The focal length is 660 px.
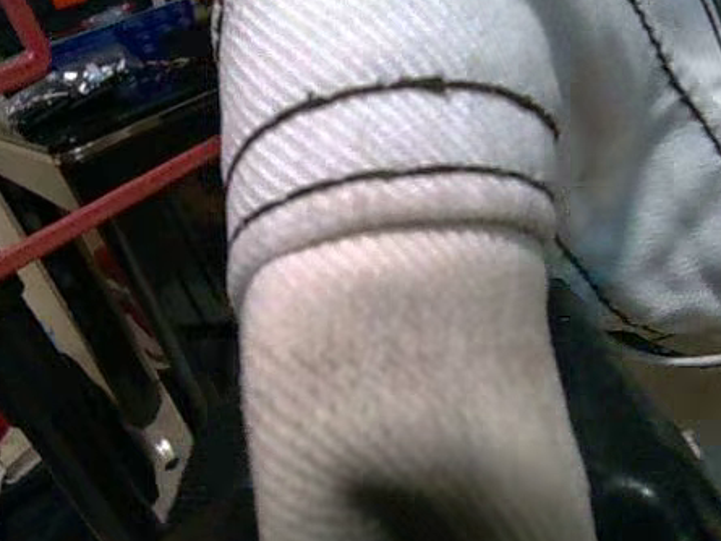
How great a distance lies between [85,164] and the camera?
629 mm

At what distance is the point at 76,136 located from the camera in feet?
2.12

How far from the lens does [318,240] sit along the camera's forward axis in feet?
0.19

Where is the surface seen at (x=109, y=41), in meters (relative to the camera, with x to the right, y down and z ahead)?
(-0.352, -0.322, 0.929)

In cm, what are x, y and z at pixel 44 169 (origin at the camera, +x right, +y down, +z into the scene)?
(-32.0, -10.3, 67.2)

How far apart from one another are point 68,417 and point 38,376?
0.086 ft

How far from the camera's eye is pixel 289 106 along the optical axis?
0.201 ft

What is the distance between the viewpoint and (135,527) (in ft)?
1.11

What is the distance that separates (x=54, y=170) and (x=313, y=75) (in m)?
0.66

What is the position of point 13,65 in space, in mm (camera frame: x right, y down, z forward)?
(-134, -79, 256)

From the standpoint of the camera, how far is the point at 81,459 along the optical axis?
311 millimetres

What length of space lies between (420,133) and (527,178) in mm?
10

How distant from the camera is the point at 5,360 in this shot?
0.28m

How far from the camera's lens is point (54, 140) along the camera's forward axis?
2.151ft

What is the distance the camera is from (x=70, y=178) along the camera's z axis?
0.63 m
